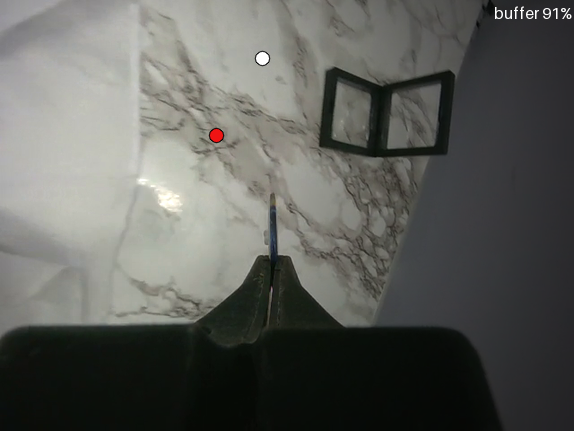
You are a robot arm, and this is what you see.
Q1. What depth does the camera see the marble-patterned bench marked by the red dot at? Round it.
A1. 10 inches

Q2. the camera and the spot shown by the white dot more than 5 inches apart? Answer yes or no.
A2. Yes

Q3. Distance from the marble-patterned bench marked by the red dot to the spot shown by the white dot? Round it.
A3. 3 inches

